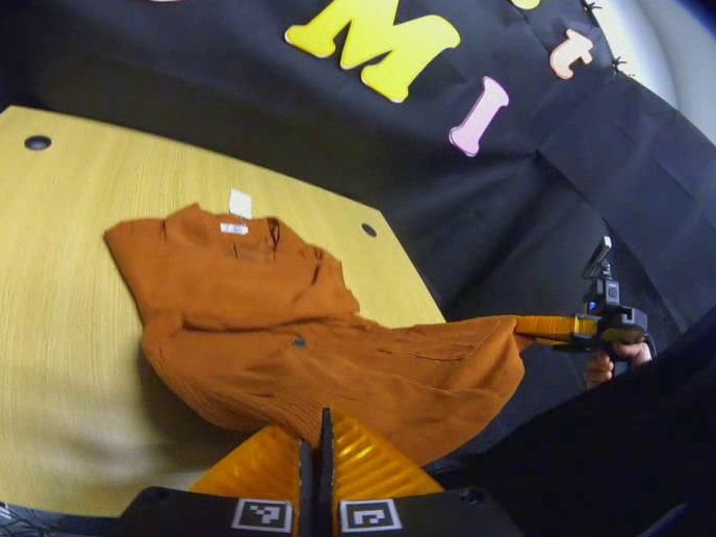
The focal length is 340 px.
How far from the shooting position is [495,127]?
933 millimetres

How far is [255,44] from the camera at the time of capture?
49.3 cm

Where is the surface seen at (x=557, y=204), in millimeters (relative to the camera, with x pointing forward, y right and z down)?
(1019, 719, -258)

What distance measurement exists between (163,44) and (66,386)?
649 millimetres

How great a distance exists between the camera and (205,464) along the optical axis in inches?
9.89

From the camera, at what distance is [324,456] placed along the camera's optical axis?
9.6 cm

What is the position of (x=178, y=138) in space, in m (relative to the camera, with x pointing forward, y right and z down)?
(0.609, -0.390, -0.333)

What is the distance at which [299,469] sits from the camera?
89 millimetres

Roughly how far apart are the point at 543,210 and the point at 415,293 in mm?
644

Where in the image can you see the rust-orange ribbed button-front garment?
[274,330]

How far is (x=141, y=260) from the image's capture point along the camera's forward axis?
351 millimetres

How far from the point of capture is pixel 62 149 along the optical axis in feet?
1.24

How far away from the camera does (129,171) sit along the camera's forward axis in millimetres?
464

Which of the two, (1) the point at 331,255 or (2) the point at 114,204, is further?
(1) the point at 331,255

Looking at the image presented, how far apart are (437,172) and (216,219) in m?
0.77

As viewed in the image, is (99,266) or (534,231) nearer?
(99,266)

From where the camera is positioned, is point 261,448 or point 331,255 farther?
point 331,255

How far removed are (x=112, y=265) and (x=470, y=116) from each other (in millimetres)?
982
